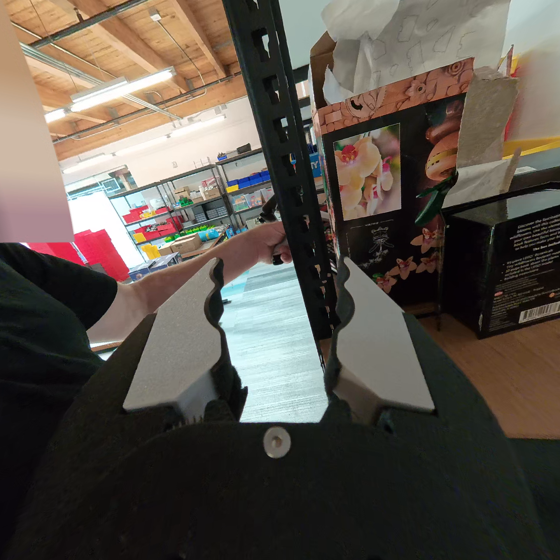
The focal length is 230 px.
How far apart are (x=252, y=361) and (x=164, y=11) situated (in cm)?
439.7

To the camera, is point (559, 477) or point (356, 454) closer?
point (356, 454)

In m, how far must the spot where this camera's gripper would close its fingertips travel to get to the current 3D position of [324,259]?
0.136

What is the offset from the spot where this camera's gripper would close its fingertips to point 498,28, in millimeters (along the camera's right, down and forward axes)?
(202, -218, 65)

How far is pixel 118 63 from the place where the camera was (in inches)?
146.82

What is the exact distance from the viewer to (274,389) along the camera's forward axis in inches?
67.42

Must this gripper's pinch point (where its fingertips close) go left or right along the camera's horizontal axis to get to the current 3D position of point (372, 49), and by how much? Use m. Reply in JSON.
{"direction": "right", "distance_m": 0.091}

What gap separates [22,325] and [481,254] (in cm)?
44.3

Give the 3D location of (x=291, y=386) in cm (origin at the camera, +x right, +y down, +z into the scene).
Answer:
(8.1, 76.9, 169.5)

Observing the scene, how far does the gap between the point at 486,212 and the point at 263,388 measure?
1.780m

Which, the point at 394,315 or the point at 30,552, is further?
the point at 394,315

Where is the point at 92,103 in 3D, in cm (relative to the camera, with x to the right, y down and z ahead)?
(-194.4, -182.6, 243.4)

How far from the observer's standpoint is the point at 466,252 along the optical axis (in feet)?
0.800

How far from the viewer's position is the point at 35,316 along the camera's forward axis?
24.0 cm

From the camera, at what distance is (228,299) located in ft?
10.505

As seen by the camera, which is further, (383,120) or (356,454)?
(383,120)

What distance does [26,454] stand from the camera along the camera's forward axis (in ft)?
0.560

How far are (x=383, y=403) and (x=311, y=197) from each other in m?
0.218

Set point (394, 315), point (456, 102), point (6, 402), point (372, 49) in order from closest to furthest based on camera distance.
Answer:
point (394, 315), point (6, 402), point (456, 102), point (372, 49)

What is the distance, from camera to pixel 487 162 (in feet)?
0.798

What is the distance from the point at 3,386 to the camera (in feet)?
0.596

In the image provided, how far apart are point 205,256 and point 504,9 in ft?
1.542

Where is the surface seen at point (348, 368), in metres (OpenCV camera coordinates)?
(0.020, 0.026, 0.069)

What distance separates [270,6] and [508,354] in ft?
1.228

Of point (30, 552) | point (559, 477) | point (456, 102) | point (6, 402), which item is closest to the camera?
point (30, 552)

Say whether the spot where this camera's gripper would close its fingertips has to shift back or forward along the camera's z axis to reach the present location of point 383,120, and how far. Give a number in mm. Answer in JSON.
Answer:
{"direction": "forward", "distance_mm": 74}

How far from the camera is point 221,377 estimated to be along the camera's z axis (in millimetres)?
72
